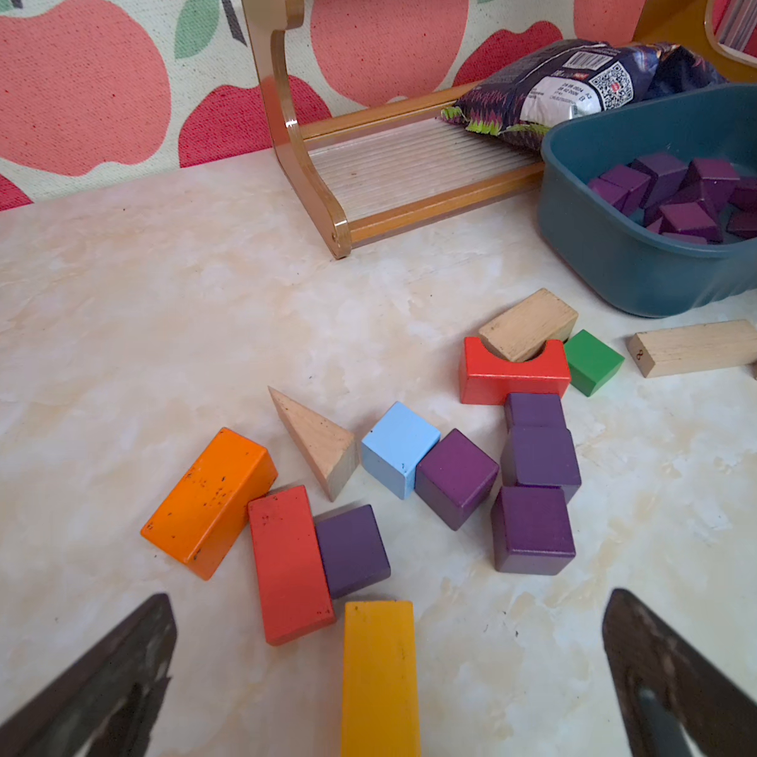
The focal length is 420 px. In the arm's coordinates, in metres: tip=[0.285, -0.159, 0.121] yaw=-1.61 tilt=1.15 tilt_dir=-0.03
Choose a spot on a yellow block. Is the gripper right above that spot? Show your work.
Yellow block: at (379, 675)
Going straight down, the gripper lands at: (391, 665)
Offset right in the image ≈ -0.005 m
Offset up in the image ≈ -0.003 m
Image right, in the arm's axes = (cos(yaw), sin(yaw)) = (cos(-1.61), sin(-1.61)) = (-0.039, -0.999)
Image up, in the arm's axes = (-sin(yaw), cos(yaw)) = (0.999, -0.039)
Move = offset right × image right + offset up × image up = -0.005 × (-0.039, -0.999) + (-0.003) × (0.999, -0.039) = (-0.003, 0.005) m
New position = tip + move = (0.285, -0.159) + (-0.003, 0.005) = (0.282, -0.154) m
Distance to move = √((-0.003)² + 0.005²) = 0.006 m
Lined up (within 0.02 m)? 0.006 < 0.02, so yes
